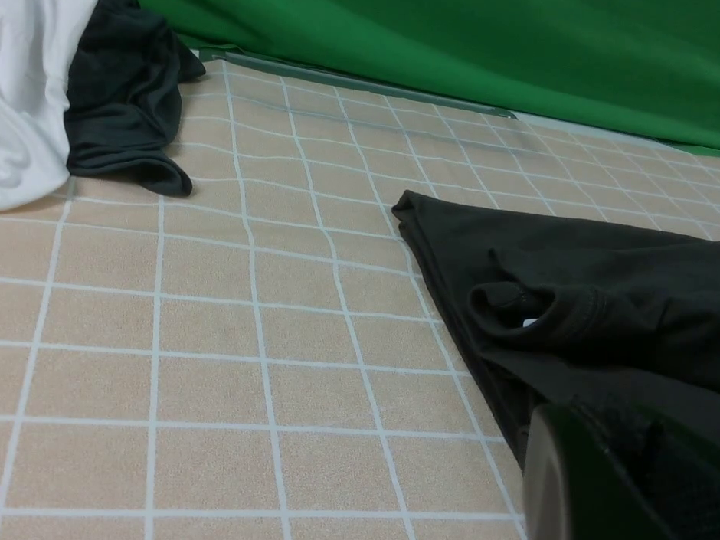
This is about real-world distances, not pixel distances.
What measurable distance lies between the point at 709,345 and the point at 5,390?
0.321 m

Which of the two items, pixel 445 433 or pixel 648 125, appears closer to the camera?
pixel 445 433

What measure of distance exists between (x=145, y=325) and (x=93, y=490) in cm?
8.8

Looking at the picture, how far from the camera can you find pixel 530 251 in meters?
0.420

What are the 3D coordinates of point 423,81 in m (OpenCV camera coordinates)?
(0.058, -0.175, 0.650)

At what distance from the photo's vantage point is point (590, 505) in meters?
0.085

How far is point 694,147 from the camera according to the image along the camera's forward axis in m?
0.752

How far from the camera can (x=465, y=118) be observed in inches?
24.94

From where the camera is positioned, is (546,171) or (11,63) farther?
(546,171)

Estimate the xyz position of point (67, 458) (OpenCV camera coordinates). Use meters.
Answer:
(-0.105, 0.067, 0.243)

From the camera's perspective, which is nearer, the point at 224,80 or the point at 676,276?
the point at 676,276

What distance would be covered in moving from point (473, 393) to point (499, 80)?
422 mm

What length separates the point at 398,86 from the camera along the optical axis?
0.649 metres

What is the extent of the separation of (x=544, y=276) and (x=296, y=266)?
136 mm

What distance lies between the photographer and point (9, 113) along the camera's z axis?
1.193 ft

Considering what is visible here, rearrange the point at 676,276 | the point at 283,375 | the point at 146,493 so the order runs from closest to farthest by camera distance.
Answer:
the point at 146,493, the point at 283,375, the point at 676,276

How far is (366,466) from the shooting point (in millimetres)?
280

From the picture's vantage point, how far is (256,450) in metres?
0.270

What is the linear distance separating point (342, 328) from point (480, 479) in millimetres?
99

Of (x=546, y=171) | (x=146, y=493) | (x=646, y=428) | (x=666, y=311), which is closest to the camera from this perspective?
(x=646, y=428)

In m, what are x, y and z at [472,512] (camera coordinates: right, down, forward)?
(0.045, 0.096, 0.277)

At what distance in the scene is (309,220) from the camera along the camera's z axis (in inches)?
16.45

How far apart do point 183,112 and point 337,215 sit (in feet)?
0.470
